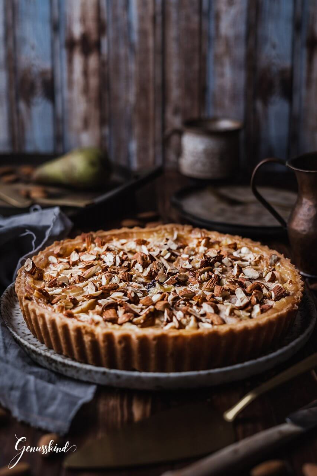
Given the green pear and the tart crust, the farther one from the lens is the green pear.
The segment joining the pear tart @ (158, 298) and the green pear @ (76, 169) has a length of 1.4 ft.
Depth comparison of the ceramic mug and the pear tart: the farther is the ceramic mug.
